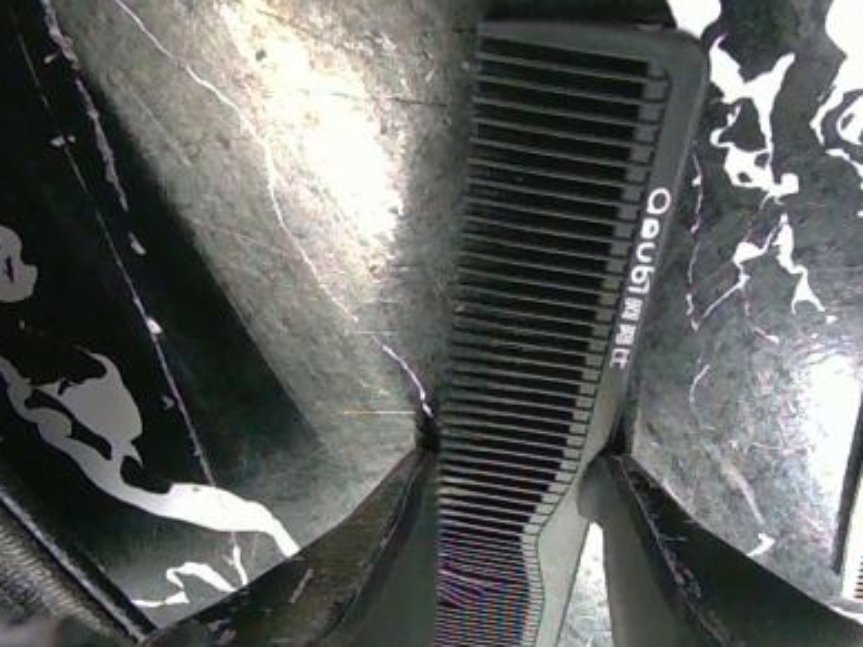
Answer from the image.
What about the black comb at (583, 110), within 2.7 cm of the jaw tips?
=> nope
